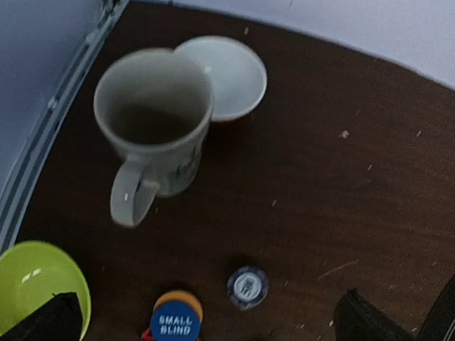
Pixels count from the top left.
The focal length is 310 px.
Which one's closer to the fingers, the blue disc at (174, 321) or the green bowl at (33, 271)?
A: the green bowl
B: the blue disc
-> B
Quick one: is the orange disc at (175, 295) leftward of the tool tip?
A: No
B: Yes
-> B
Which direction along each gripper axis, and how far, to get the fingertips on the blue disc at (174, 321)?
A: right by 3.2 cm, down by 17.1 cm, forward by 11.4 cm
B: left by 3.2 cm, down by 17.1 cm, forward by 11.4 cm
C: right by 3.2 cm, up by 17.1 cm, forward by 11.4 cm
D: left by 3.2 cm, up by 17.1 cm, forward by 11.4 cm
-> B
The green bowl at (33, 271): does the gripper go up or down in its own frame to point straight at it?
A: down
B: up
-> A
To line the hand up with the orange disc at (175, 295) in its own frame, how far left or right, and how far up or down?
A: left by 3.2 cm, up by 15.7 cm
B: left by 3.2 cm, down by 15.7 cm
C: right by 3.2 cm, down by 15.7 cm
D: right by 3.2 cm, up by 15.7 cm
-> B
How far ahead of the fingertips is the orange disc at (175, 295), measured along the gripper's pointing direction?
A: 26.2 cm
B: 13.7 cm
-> B
